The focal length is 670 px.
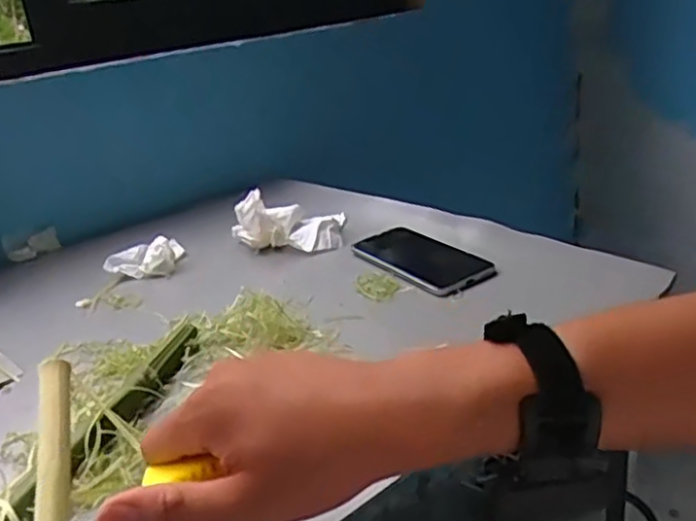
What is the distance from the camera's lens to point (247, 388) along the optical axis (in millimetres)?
305

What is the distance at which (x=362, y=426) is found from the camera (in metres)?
0.291

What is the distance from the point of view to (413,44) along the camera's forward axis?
150.3cm

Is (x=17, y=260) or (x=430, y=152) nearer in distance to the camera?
(x=17, y=260)

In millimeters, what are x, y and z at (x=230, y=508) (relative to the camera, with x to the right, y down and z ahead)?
(-51, 107, 289)

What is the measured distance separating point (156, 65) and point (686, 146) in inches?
43.03

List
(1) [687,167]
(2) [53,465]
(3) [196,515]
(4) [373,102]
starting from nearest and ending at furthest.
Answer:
(3) [196,515], (2) [53,465], (1) [687,167], (4) [373,102]

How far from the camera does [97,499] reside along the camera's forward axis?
42.1 centimetres

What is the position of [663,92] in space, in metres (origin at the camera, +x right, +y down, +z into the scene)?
(0.627, -0.333, 1.334)

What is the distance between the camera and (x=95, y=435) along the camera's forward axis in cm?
45.3

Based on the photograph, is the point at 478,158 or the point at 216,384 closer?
the point at 216,384

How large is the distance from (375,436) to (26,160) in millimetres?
718

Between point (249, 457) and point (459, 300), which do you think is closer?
point (249, 457)

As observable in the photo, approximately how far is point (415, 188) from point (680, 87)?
32.20 inches

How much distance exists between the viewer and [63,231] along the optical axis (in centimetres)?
88.4

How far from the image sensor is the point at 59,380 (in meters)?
0.413

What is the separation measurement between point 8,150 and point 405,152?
47.69 inches

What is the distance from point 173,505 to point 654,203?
148.7 cm

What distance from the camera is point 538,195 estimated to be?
5.802 ft

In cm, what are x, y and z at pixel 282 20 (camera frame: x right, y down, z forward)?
(-13.6, -49.8, 139.4)

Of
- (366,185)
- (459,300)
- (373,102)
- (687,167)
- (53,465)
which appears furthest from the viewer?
(366,185)

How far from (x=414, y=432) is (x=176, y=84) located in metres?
0.787

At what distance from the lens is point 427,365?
0.307m
